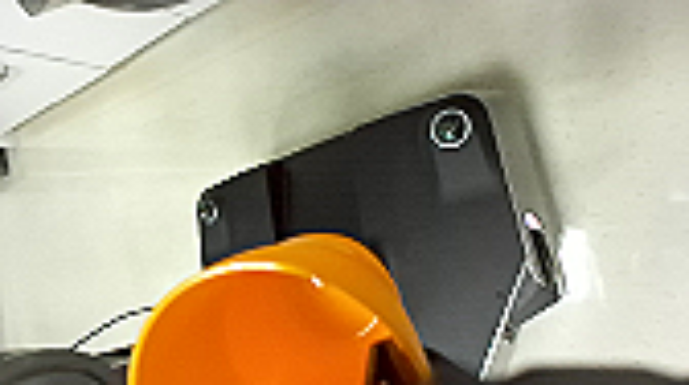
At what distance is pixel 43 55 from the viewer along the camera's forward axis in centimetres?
120.1

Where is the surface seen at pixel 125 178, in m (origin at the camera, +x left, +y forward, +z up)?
(0.887, 1.503, 0.059)

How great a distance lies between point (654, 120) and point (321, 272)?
0.75m

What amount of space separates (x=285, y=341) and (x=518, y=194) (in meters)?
0.44

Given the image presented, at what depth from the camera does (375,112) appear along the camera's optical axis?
0.90 metres

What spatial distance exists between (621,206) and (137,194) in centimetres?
153.7

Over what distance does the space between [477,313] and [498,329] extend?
3.1 cm

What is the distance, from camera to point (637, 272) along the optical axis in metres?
0.63

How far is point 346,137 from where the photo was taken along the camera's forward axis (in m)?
0.69

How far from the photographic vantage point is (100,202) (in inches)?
64.24

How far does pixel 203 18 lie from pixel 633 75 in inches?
45.76

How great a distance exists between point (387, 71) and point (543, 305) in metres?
0.60

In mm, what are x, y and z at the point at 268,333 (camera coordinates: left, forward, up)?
(32, 157, -60)

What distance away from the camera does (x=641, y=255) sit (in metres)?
0.63

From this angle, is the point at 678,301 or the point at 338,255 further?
the point at 678,301

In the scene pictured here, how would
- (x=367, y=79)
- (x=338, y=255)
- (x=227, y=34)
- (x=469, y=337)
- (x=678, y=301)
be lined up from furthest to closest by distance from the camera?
(x=227, y=34), (x=367, y=79), (x=678, y=301), (x=469, y=337), (x=338, y=255)

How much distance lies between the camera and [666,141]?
61.7 cm

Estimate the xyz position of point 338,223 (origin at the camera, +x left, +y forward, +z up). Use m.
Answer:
(0.009, 0.666, -0.055)

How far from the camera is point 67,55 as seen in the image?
4.013ft

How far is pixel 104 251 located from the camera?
5.389 feet

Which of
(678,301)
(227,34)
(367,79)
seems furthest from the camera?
(227,34)

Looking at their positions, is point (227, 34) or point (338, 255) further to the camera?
point (227, 34)

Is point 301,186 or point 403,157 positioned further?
point 301,186
